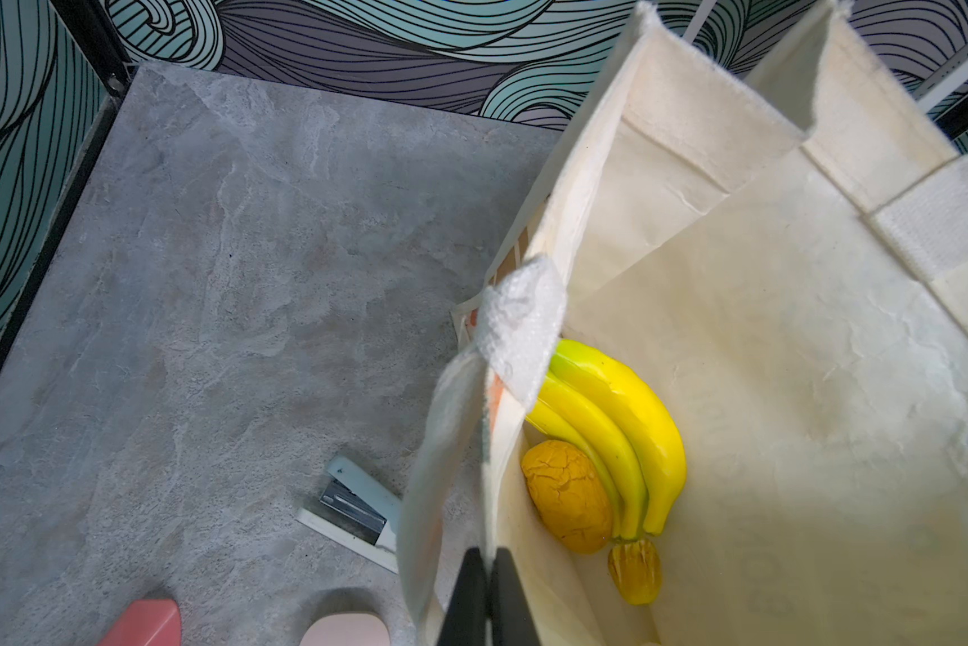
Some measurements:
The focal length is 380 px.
A horizontal line sweeps up the photo from the bottom edge. Which of the yellow fruit at (586, 369) or the wrinkled yellow-orange fruit at (567, 491) does it touch first? the wrinkled yellow-orange fruit
In top-left-origin pixel coordinates, is the y of the wrinkled yellow-orange fruit at (567, 491) minus the y of the yellow fruit at (586, 369) positive or negative? positive
